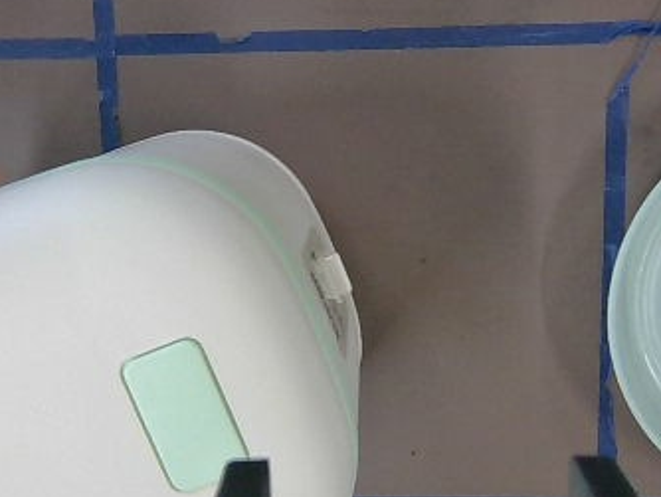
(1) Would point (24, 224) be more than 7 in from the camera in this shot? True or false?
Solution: True
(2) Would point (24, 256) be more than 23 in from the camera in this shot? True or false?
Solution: False
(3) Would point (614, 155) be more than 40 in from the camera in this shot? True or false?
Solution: False
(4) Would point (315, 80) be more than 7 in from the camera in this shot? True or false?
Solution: True
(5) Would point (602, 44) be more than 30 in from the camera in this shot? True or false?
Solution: False
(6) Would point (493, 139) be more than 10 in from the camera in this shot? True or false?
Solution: True
